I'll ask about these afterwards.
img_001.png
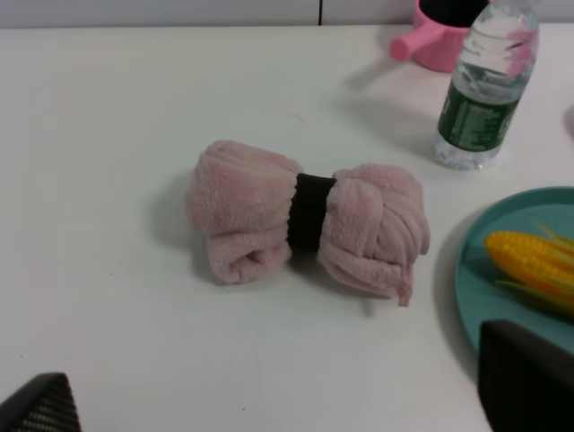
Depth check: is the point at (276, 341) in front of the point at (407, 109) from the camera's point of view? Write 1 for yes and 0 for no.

1

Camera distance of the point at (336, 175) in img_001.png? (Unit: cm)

Around 46.4 cm

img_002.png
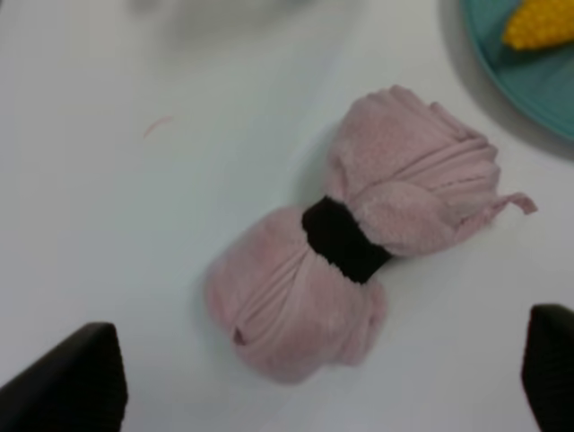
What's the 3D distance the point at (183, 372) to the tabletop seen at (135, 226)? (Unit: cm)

Around 12.0 cm

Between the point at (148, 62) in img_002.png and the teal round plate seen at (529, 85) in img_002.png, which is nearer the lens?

The teal round plate seen at (529, 85) in img_002.png

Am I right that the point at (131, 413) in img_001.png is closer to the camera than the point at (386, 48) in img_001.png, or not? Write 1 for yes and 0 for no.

1

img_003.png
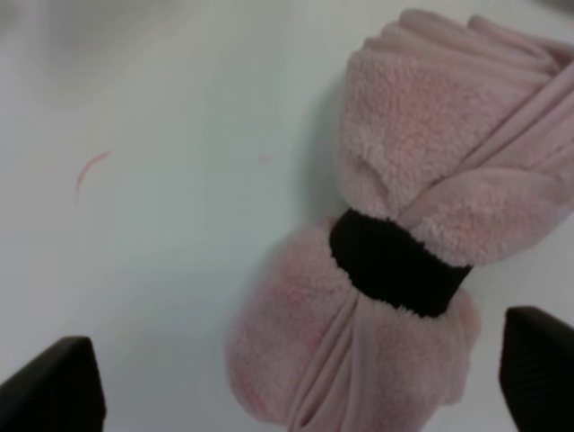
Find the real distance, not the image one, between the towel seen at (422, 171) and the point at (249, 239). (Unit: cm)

Around 13.8 cm

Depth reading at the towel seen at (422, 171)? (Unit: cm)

Around 18.3 cm

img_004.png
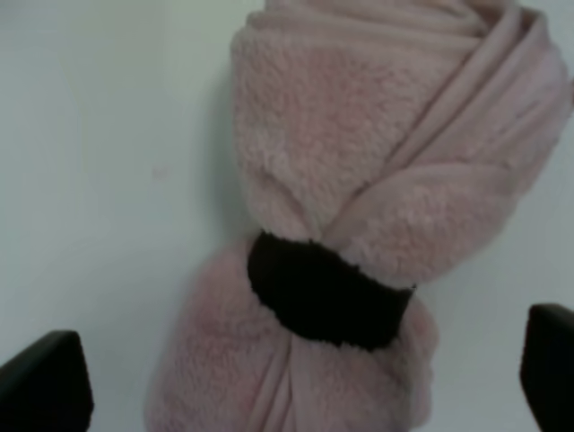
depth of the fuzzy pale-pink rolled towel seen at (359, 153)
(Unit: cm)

Around 13.9 cm

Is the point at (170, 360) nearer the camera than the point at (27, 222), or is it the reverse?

The point at (170, 360)

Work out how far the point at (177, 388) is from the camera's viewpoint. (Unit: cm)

Around 19.4 cm

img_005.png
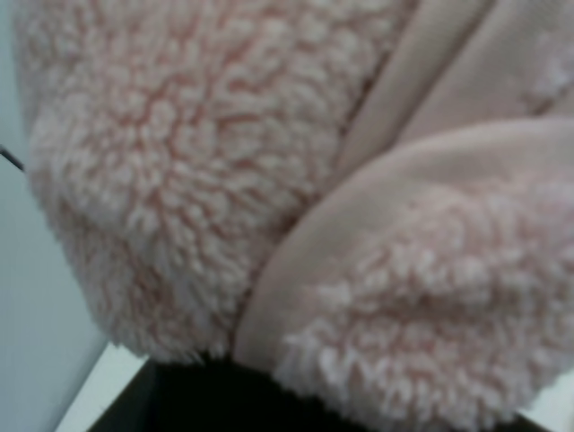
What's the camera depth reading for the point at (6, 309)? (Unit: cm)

Around 47.0 cm

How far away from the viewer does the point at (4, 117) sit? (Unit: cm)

Around 58.1 cm

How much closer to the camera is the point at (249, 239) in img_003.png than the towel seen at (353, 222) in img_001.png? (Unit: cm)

10.5 cm

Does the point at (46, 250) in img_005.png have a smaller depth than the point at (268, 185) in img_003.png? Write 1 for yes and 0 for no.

0

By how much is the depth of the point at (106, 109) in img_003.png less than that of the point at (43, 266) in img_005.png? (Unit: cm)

18.9 cm

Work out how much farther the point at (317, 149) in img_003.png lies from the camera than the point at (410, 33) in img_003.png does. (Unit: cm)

Around 7.8 cm

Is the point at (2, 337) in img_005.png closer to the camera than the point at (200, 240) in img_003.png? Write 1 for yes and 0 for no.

0

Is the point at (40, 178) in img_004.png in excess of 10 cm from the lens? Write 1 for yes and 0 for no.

1

